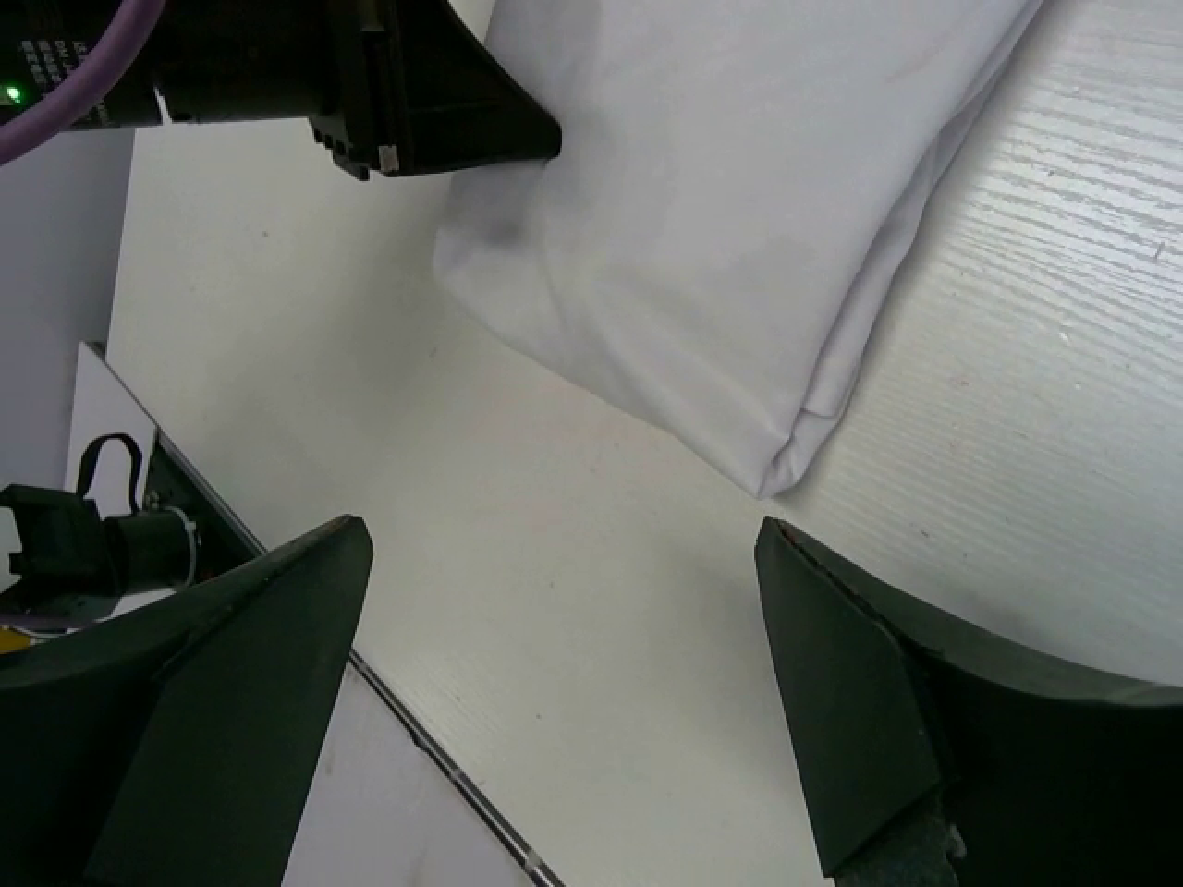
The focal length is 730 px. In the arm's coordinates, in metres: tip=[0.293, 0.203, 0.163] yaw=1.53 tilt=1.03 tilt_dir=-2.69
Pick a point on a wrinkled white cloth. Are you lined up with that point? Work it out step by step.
Wrinkled white cloth: pixel (708, 248)
Where the gripper would land if it went straight down: (826, 492)
Gap right in the image ≈ -0.048 m
Gap up in the image ≈ 0.095 m
Image right, in the arm's axes = (cos(yaw), sin(yaw)) = (cos(1.53), sin(1.53)) = (0.041, 0.999)
Image up, in the arm's axes = (-sin(yaw), cos(yaw)) = (-0.999, 0.041)
Move = gap right × image right + gap up × image up = -0.048 × (0.041, 0.999) + 0.095 × (-0.999, 0.041) = (-0.097, -0.044) m
Target = tip + move = (0.293, 0.203) + (-0.097, -0.044) = (0.196, 0.159) m
Distance to move = √((-0.097)² + (-0.044)²) = 0.107 m
Lined up (within 0.02 m)? 0.107 ≥ 0.02, so no
